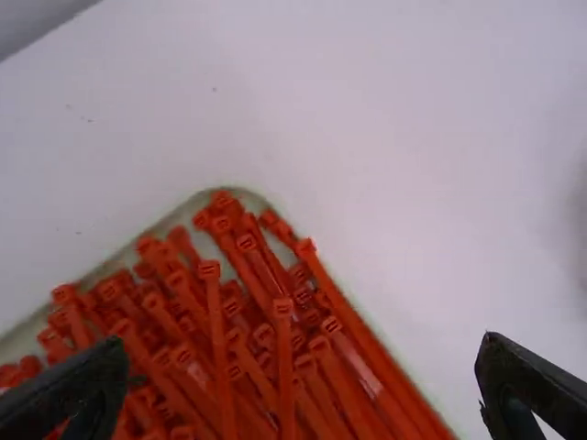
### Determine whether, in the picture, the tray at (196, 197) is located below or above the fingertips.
Above.

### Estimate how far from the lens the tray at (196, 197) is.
184 millimeters.

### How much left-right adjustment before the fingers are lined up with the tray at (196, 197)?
Left 54 millimeters.

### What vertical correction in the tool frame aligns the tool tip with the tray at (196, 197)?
Up 4 millimeters.

